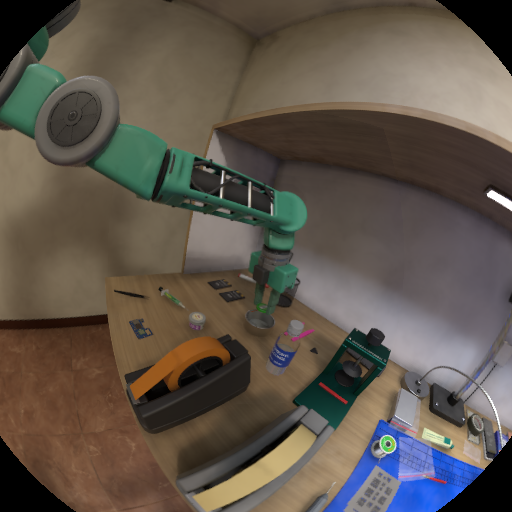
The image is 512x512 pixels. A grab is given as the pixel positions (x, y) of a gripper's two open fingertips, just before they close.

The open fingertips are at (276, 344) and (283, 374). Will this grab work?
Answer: No

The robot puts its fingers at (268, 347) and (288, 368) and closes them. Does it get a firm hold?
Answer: Yes

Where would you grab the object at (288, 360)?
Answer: [[265, 351], [294, 364]]

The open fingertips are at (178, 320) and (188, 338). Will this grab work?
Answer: No

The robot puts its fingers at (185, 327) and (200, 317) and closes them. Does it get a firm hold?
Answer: Yes

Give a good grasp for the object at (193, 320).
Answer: [[184, 322], [208, 325]]

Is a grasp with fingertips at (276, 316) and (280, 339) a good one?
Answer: No

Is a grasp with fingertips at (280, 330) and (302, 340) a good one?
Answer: Yes

